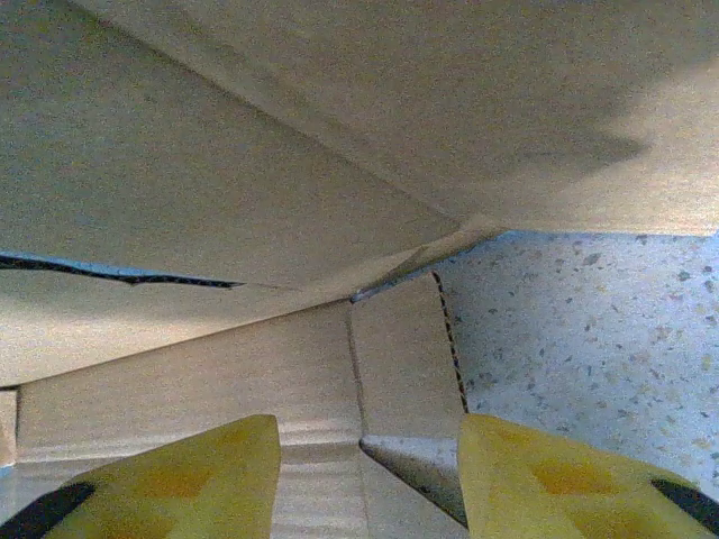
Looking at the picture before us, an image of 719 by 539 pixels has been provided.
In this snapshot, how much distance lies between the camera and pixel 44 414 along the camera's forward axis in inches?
10.60

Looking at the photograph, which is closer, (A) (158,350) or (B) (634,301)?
(B) (634,301)

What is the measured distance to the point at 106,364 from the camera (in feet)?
0.780

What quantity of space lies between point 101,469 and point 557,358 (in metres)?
0.108

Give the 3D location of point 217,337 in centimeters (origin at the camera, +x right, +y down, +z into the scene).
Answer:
(-6.3, 2.8, 19.4)

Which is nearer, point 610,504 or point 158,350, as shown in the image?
point 610,504

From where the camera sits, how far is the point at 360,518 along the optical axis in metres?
0.146

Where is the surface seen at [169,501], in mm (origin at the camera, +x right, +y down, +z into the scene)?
(-26, 31, 60)

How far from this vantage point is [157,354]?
0.215m

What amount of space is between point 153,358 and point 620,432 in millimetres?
199

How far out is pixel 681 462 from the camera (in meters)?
0.103

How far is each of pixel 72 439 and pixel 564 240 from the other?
27.6 cm

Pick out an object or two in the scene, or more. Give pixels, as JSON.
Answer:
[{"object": "box", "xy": [226, 191]}]

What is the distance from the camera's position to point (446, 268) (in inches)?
5.51

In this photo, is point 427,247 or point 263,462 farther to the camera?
point 427,247

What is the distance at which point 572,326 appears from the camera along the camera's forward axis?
0.390 feet

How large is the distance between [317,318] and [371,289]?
0.025m

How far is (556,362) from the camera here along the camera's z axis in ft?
0.393
